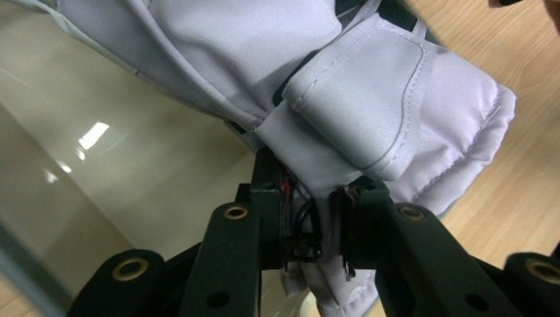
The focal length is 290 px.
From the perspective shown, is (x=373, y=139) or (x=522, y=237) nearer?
(x=373, y=139)

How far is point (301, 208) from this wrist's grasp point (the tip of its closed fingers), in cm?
2.6

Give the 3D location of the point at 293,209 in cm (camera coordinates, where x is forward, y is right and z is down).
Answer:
(9.1, 0.4, 1.6)

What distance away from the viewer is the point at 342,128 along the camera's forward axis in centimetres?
7.5

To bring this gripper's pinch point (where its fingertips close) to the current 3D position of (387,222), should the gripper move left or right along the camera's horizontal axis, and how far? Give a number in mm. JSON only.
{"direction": "right", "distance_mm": 17}

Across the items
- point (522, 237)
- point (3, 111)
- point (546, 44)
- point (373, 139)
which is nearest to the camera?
point (373, 139)

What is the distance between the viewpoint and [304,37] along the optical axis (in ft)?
0.272

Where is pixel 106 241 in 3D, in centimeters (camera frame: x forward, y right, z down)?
(17.2, -10.5, 5.0)

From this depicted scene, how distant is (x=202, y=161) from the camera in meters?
0.194

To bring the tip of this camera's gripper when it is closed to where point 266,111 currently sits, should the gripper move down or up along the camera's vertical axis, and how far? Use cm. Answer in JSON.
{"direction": "up", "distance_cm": 2.2}

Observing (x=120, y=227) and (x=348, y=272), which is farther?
(x=120, y=227)

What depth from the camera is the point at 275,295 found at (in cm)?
19.0

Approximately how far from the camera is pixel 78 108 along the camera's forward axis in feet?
0.587

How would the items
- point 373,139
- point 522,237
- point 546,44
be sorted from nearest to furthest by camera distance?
1. point 373,139
2. point 522,237
3. point 546,44

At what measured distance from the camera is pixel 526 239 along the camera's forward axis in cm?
25.0

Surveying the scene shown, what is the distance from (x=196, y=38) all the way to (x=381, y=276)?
80 millimetres

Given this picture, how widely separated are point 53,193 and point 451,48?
32.8cm

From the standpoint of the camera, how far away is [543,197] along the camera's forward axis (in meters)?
0.262

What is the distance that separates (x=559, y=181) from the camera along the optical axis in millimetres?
269

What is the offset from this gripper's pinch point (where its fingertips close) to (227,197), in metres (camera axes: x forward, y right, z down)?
(0.082, -0.045, 0.019)

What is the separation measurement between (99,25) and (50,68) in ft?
0.435

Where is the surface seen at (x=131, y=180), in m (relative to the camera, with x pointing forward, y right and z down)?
(0.181, -0.094, 0.014)

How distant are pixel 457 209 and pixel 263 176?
21.9 cm

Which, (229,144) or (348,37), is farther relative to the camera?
(229,144)

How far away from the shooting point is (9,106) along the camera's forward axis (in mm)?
169

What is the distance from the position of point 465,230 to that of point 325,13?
0.750 feet

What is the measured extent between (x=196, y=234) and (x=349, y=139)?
0.473ft
